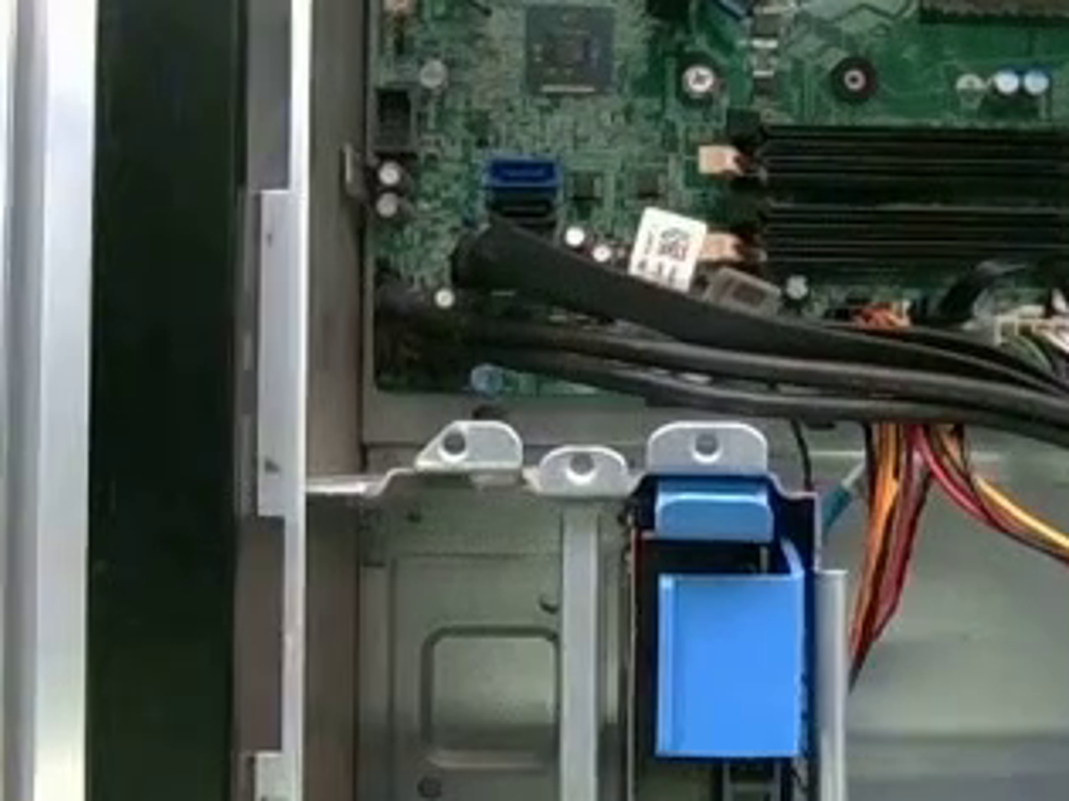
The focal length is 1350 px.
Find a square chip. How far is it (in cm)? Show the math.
Location: (568, 35)
Opposite edges: (527, 50), (612, 50)
Apparent size = 612 - 527 = 85 px
Physical size ≈ 2.1 cm
Depth = focal length · physical size / apparent size = 1350 · 2.1 / 85 = 33.4 cm
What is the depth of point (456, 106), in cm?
33.4
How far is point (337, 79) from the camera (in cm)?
31.1
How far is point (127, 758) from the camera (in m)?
0.175
